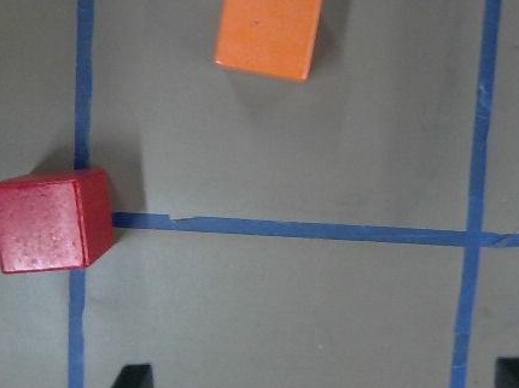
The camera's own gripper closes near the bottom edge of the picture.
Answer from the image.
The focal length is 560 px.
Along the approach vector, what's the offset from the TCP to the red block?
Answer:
Approx. 0.14 meters.
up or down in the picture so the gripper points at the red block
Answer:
Up.
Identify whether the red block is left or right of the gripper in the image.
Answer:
Left.
